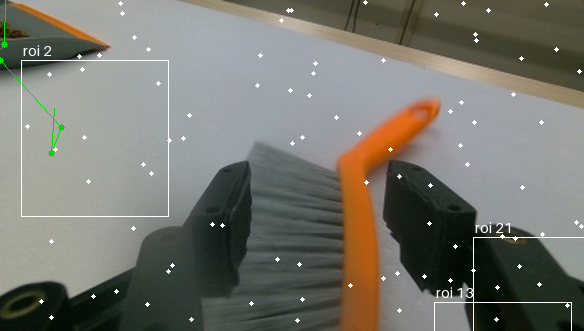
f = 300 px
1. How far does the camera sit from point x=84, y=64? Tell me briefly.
The scene depth at point x=84, y=64 is 28.2 cm.
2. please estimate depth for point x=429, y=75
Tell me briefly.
Looking through the camera, point x=429, y=75 is about 31.6 cm away.
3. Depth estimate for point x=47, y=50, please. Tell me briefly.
The image puts point x=47, y=50 at a depth of 27.8 cm.
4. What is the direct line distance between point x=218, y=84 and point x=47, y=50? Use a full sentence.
A string stretched from point x=218, y=84 to point x=47, y=50 would measure 16.5 cm.
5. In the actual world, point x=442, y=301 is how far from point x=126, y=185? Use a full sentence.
Point x=126, y=185 lies at a distance from point x=442, y=301 of about 18.5 cm.
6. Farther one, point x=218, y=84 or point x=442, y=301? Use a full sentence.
Between point x=218, y=84 and point x=442, y=301, the one lying at greater depth is point x=218, y=84.
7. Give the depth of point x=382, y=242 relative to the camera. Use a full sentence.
From where the picture was taken, point x=382, y=242 is about 16.5 cm away.
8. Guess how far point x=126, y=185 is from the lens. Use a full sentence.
From the viewpoint of this photo, point x=126, y=185 is 18.0 cm away.
